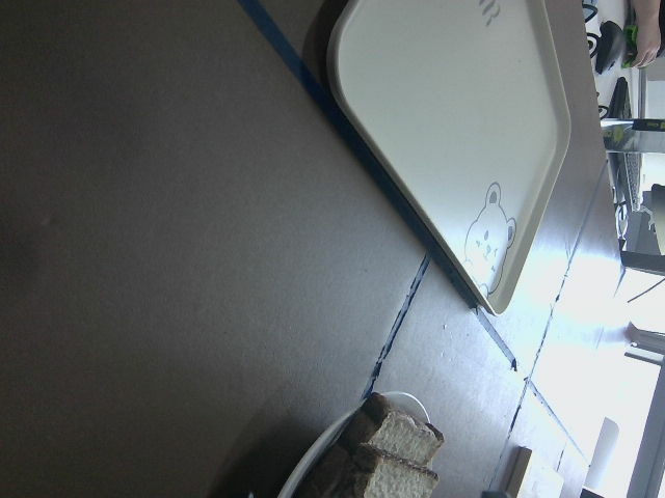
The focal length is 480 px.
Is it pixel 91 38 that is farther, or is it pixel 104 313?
pixel 104 313

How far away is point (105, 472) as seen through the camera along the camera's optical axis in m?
0.213

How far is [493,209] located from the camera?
0.473 metres

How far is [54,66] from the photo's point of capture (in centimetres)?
17.0

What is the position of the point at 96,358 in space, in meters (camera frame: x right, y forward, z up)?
(-0.098, 0.201, -0.044)

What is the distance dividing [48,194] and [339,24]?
173 mm

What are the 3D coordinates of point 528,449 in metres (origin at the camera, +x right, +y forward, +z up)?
(0.289, 0.713, -0.293)

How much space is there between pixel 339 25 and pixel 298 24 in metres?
0.026

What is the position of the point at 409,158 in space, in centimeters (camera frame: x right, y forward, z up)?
(5.5, 34.7, 6.7)

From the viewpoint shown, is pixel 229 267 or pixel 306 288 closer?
pixel 229 267

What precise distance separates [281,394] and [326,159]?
0.143m

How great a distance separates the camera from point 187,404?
240 millimetres

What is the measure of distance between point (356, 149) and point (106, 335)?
178 millimetres

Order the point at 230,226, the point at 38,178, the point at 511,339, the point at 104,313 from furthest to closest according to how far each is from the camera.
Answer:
the point at 511,339, the point at 230,226, the point at 104,313, the point at 38,178

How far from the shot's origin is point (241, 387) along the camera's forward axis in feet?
0.870

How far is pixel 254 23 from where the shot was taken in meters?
0.228

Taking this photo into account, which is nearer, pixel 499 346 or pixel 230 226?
pixel 230 226

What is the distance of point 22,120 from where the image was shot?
0.544 ft

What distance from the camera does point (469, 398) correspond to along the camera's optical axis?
518 mm

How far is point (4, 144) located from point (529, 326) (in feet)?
1.992

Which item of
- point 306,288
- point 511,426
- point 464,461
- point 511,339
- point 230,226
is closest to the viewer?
point 230,226

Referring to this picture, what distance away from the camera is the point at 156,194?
0.680ft

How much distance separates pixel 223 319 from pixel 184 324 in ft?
0.075
